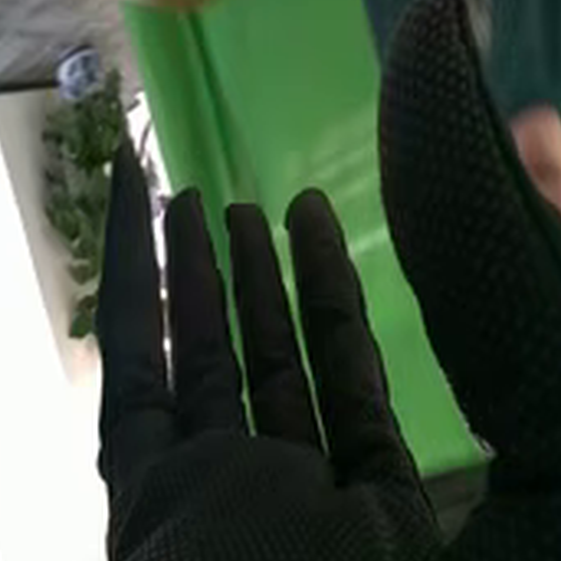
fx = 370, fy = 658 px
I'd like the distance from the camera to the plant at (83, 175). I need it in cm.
255 cm.
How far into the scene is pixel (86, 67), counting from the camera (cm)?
261 cm.
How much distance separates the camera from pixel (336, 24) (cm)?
120 cm.
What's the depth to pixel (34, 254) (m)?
2.47 m.
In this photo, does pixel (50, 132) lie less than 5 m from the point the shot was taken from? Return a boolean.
True
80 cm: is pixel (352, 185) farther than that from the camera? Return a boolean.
True
